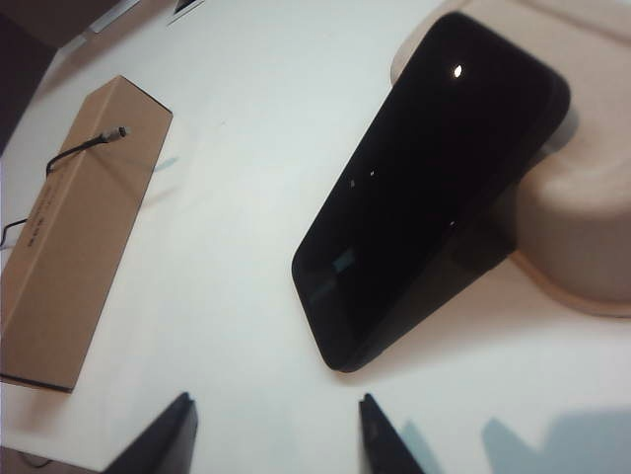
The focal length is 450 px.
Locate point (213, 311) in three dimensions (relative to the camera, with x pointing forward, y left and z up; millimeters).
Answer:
(311, 75, -53)

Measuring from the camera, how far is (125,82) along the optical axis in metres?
0.455

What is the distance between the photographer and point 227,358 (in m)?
0.283

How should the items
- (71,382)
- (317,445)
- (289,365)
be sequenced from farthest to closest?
(71,382), (289,365), (317,445)

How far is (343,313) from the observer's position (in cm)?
21.7

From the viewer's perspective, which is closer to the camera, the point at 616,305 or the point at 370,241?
the point at 616,305

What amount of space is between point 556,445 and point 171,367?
0.240 m

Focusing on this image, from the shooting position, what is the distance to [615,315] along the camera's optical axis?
0.170 meters

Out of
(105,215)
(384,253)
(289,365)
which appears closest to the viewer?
(384,253)

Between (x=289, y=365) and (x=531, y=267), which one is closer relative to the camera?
(x=531, y=267)

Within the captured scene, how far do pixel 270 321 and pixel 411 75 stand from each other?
0.529 feet

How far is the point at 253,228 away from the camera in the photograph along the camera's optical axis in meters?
0.325

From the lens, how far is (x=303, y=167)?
1.060 ft

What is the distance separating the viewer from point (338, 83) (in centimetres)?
34.4

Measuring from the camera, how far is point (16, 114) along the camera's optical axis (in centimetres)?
95.8

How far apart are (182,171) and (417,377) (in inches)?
12.17

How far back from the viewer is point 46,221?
38.6 centimetres

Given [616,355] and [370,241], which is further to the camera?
[370,241]

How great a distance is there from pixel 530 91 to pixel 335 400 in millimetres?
163

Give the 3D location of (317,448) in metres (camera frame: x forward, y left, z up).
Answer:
(0.219, 0.002, -0.104)

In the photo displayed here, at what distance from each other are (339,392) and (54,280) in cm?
27.4

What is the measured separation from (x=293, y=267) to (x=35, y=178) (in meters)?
0.612

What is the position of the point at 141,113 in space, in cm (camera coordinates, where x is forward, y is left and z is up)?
(46.5, 18.5, 12.6)
